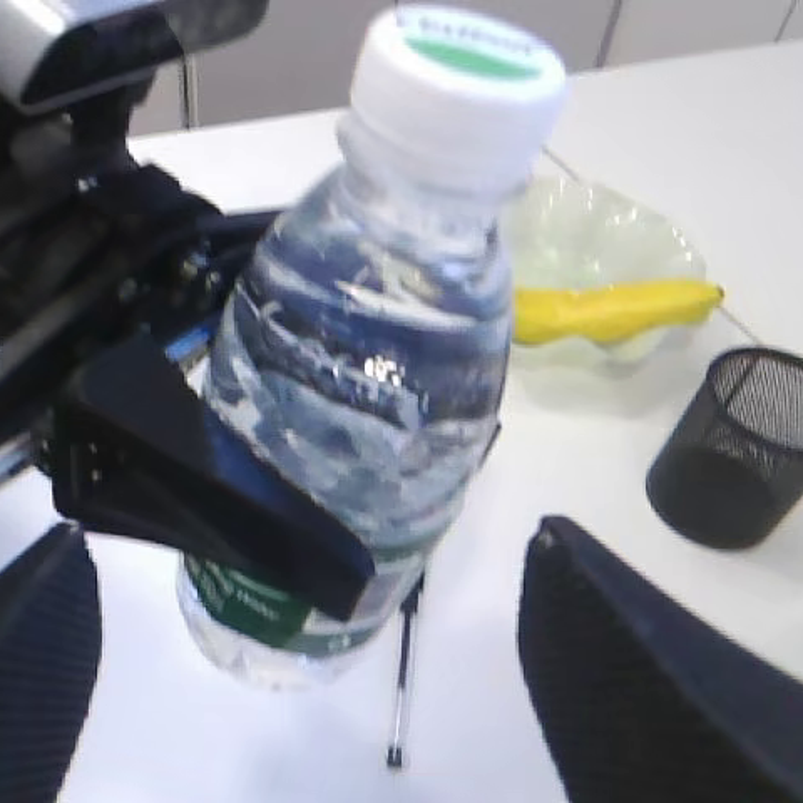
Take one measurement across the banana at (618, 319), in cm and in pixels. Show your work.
True size ≈ 4.3 cm
Edges: (617, 285), (620, 342)
Size in the image = √((620 - 617)² + (342 - 285)²) = 57 px
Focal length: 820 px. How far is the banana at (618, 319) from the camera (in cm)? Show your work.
Depth = focal length × true size / size in the image = 820 × 4.3 / 57 = 61.9 cm
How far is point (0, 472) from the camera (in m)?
0.209
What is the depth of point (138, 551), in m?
0.490
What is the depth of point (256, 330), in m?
0.198
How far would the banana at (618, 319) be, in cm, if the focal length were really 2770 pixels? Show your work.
Depth = focal length × true size / size in the image = 2770 × 4.3 / 57 = 209.0 cm
